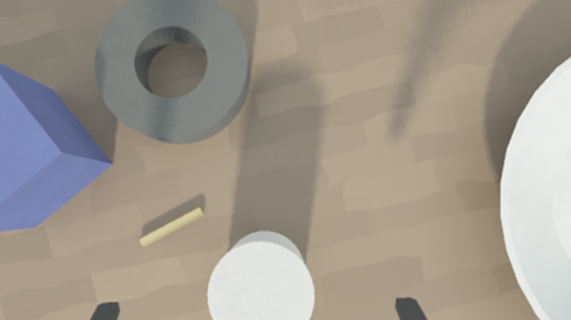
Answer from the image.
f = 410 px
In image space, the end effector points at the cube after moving up.
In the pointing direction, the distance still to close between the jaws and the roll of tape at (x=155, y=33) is 8.2 cm.
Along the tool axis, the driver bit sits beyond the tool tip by 5.0 cm.
